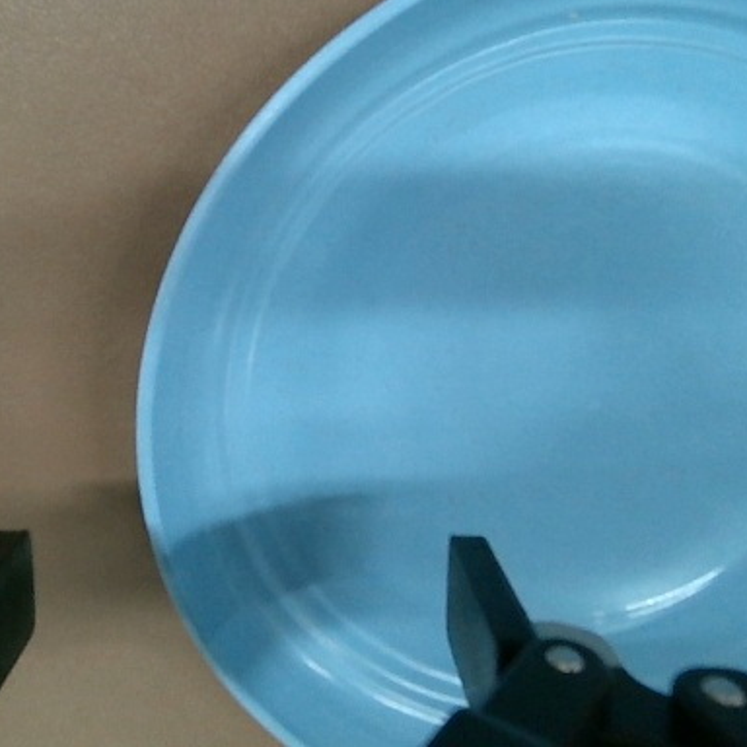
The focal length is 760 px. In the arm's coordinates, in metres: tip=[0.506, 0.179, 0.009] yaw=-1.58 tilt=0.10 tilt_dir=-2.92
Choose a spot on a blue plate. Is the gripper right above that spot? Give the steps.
Blue plate: pixel (545, 275)
Going straight down, the gripper lands at: (247, 549)
Error right in the image ≈ 0.064 m
Error up in the image ≈ 0.061 m
Image right, in the arm's axes = (cos(yaw), sin(yaw)) = (cos(-1.58), sin(-1.58)) = (-0.009, -1.000)
Image up, in the arm's axes = (-sin(yaw), cos(yaw)) = (1.000, -0.009)
Move = error right × image right + error up × image up = 0.064 × (-0.009, -1.000) + 0.061 × (1.000, -0.009) = (0.060, -0.065) m
Target = tip + move = (0.506, 0.179) + (0.060, -0.065) = (0.566, 0.114) m
Length of the move = √(0.060² + (-0.065)²) = 0.088 m
Lined up (within 0.02 m)? 0.088 ≥ 0.02, so no
